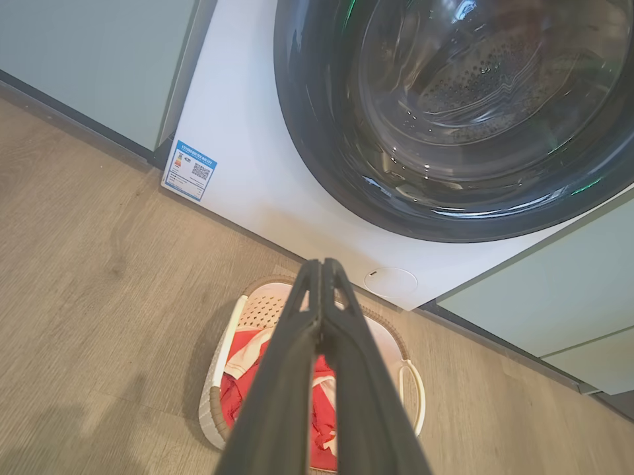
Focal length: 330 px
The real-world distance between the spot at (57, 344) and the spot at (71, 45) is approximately forty centimetres.
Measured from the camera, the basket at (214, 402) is thirty-five centimetres away.
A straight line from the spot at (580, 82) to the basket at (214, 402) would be fifty-five centimetres long.
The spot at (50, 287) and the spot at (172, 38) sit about thirty-seven centimetres from each other.
